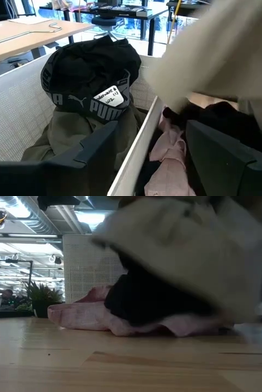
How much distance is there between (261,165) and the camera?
5.5 centimetres

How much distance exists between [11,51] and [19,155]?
76.5 cm

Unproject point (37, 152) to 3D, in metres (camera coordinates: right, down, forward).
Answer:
(-0.159, 0.094, 0.300)

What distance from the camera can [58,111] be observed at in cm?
34.9

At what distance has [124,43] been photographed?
0.394 meters

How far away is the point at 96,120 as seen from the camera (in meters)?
0.320

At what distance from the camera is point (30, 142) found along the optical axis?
423 millimetres

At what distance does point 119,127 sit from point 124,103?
0.046 m

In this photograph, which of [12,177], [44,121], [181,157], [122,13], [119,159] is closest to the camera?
[12,177]

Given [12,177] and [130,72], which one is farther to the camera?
[130,72]

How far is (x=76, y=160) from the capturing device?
60mm

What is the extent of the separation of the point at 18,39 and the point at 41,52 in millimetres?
219

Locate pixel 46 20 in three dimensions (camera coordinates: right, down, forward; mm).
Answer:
(-764, -700, 1601)

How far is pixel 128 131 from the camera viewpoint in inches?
11.70

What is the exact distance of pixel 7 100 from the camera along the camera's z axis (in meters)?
0.349

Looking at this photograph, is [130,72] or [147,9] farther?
[147,9]

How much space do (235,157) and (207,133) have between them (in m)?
0.021

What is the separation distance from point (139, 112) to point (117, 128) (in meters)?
0.288

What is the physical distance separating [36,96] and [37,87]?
0.072 feet

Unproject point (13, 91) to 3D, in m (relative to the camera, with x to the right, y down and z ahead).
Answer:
(-0.237, -0.014, 0.357)

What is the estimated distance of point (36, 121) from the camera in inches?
16.85

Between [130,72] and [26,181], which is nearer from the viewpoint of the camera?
[26,181]

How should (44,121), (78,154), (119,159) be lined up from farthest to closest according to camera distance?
1. (44,121)
2. (119,159)
3. (78,154)
